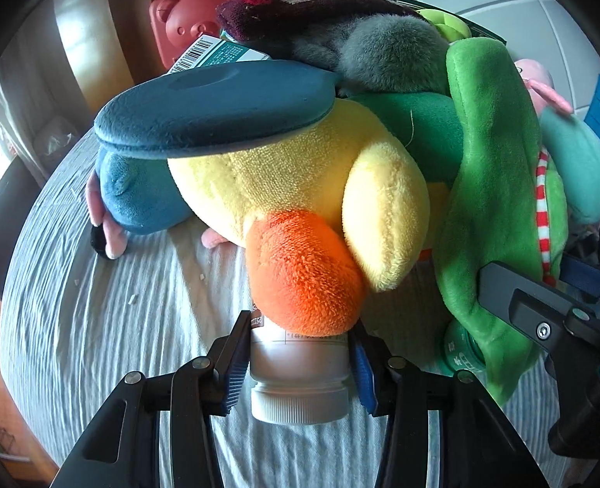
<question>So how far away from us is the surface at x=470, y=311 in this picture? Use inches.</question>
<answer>about 2.9 in</answer>
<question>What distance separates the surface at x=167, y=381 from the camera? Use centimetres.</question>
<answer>about 6.7 cm</answer>
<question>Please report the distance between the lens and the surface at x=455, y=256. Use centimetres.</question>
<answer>about 7.2 cm</answer>
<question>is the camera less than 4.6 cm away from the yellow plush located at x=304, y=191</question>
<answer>no</answer>
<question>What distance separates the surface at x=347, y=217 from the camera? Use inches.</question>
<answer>about 2.5 in</answer>
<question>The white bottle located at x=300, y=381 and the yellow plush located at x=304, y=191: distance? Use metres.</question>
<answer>about 0.065 m</answer>
